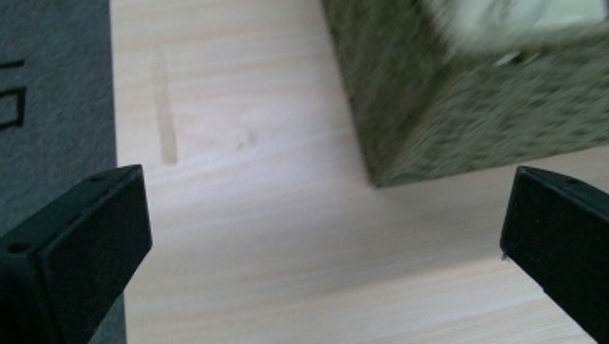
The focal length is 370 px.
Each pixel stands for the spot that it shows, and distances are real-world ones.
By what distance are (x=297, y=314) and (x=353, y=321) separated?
3.0 centimetres

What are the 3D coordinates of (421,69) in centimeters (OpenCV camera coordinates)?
(4.3, -3.7, 13.4)

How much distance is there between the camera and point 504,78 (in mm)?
127

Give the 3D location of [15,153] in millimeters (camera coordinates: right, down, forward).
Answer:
(-732, -47, 908)

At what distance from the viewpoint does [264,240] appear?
20.8 centimetres

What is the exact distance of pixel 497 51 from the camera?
0.368ft

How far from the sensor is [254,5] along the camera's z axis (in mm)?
267

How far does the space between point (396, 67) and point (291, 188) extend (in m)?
0.095

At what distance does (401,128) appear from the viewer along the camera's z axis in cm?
16.2

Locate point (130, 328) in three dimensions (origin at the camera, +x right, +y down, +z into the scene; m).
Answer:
(-0.092, 0.083, 0.189)

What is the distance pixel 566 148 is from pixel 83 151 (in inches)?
39.41

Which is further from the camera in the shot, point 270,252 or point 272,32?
point 272,32

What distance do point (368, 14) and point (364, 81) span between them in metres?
0.035

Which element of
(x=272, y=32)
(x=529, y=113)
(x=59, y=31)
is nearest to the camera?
(x=529, y=113)

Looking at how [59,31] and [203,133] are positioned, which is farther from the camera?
[59,31]

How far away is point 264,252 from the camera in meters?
0.205

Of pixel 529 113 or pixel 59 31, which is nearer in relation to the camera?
pixel 529 113

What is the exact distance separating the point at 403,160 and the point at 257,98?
0.109 m

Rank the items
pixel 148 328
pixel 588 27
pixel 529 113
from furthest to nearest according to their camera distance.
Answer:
pixel 148 328
pixel 529 113
pixel 588 27

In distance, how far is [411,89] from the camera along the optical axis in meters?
0.145

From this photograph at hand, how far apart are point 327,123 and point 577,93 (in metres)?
0.129

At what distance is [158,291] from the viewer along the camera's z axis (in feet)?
0.644

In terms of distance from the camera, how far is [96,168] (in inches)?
35.44
